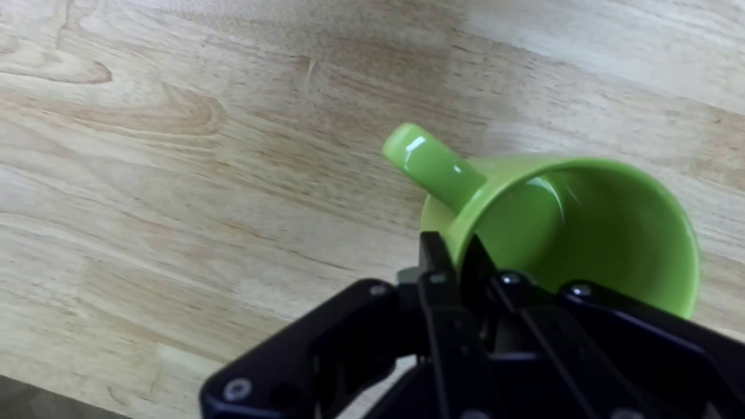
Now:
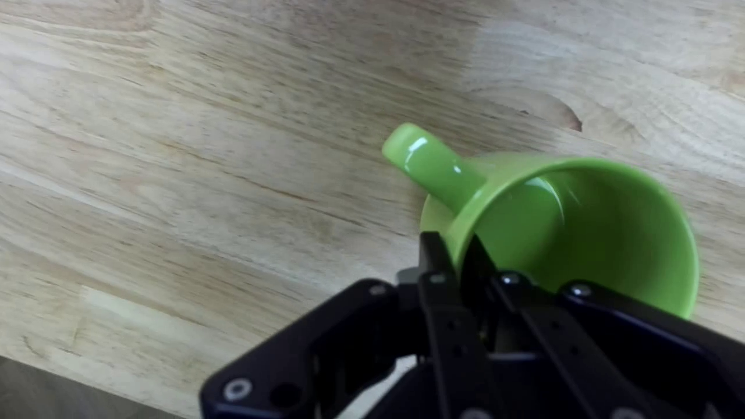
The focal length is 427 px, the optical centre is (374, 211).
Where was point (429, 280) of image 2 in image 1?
on the gripper
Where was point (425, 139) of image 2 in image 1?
moved
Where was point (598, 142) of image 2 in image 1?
hidden
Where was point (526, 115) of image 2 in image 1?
hidden
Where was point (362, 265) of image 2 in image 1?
hidden
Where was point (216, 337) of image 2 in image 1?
hidden
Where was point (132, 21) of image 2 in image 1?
[202, 127]
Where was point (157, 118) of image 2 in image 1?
[223, 204]
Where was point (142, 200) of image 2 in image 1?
[209, 271]
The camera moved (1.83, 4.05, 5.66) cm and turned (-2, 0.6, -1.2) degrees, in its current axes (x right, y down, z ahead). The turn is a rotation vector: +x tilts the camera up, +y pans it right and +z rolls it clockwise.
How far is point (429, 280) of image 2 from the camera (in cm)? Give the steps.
In image 1: it moves with the camera, so can't triangulate
Estimated depth ≈ 12.7 cm
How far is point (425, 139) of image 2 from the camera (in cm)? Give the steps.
In image 1: it moved, so can't triangulate
Estimated depth ≈ 17.0 cm
